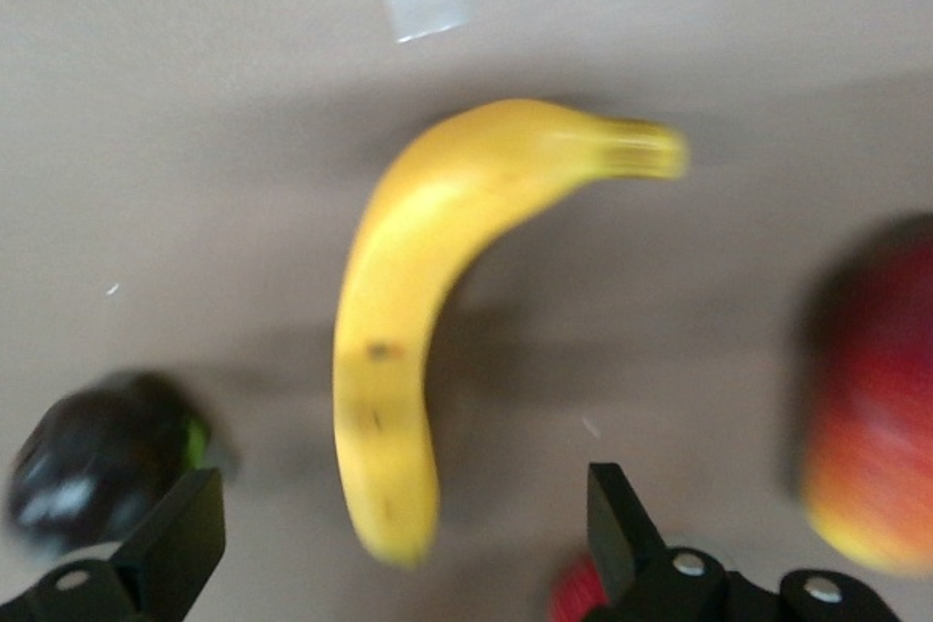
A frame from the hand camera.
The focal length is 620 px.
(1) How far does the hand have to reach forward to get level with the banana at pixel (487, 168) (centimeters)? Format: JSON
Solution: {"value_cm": 2.0}
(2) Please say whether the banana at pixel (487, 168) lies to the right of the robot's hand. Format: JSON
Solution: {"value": true}
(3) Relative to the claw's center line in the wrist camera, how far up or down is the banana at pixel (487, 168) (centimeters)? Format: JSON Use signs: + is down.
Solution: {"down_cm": -8.3}
